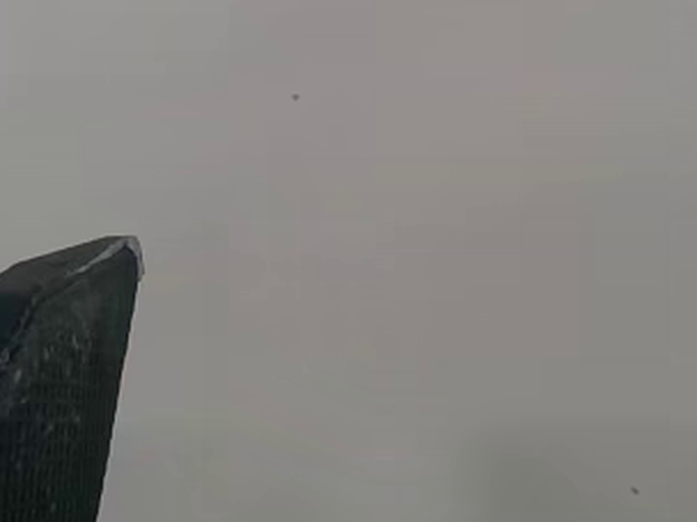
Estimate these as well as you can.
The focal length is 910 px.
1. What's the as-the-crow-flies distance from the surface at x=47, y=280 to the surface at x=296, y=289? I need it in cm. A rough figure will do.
10cm
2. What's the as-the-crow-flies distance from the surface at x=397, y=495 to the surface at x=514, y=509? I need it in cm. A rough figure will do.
2cm
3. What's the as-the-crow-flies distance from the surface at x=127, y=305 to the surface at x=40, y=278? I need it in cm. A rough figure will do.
2cm
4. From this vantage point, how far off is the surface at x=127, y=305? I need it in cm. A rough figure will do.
10cm
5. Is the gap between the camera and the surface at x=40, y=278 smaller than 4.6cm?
no
